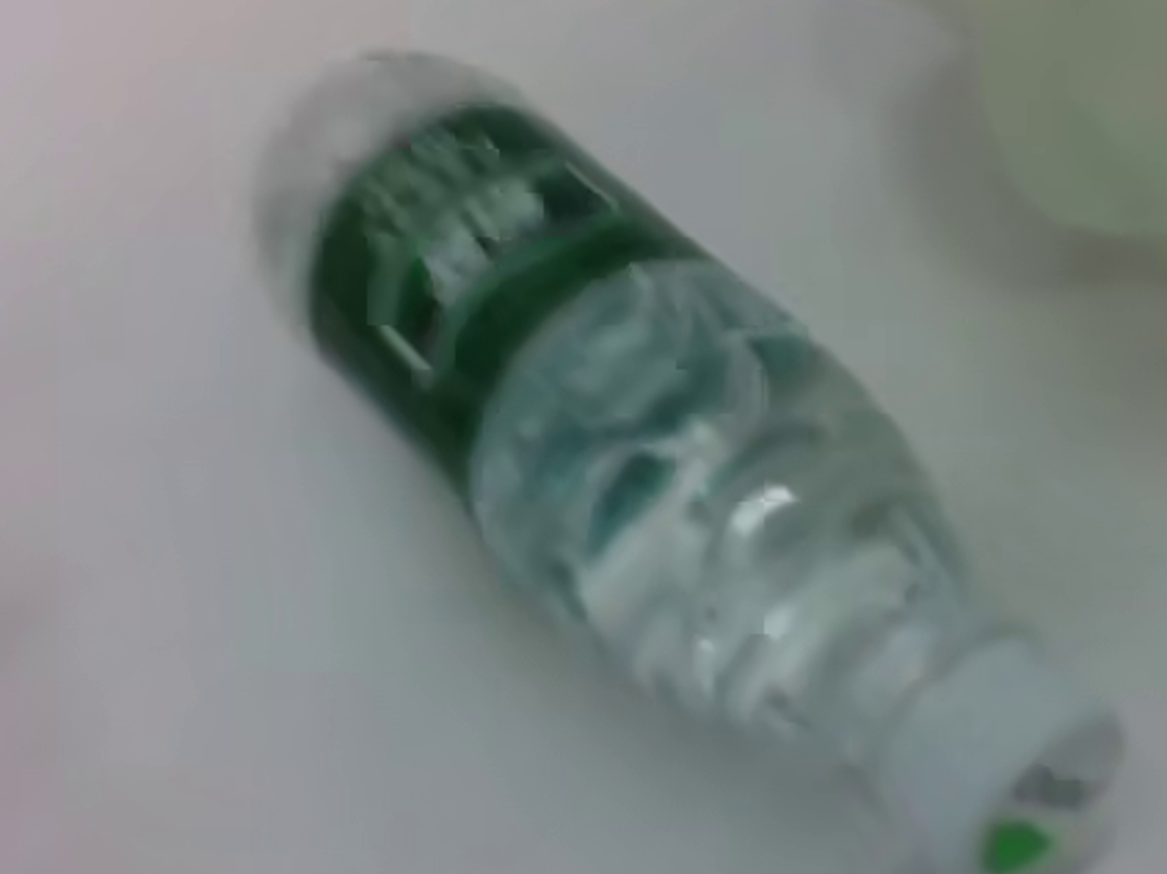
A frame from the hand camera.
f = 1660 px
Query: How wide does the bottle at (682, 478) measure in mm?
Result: 56 mm
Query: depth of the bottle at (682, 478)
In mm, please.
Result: 233 mm
